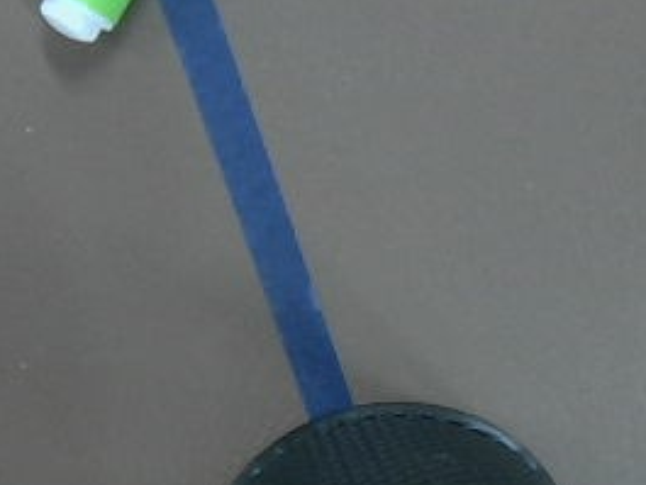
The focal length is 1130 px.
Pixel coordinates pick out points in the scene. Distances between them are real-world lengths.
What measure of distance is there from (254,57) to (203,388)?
6.8 cm

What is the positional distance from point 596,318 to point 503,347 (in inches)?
0.77

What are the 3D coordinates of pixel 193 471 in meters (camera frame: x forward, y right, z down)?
(0.236, -0.027, 0.049)

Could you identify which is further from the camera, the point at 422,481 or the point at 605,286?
the point at 605,286

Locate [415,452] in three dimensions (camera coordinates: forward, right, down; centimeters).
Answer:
(21.2, 1.7, 3.9)

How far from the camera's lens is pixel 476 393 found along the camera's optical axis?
0.24 metres

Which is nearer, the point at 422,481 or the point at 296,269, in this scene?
the point at 422,481

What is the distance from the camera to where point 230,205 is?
0.23m

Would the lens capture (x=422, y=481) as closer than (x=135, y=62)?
Yes

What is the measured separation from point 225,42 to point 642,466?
0.410ft

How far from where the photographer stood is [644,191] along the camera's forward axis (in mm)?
240

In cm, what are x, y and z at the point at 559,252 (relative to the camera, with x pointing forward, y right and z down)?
(23.9, 4.8, 0.2)

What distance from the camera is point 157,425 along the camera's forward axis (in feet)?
0.77

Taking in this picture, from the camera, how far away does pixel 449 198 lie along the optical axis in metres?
0.23

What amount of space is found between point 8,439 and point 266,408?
0.06m

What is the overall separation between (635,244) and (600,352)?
0.075 feet

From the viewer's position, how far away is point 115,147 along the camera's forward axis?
0.23 metres

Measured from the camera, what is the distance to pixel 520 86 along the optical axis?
23.4cm

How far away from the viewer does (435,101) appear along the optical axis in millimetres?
232

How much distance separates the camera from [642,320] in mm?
243

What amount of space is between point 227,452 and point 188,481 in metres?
0.01
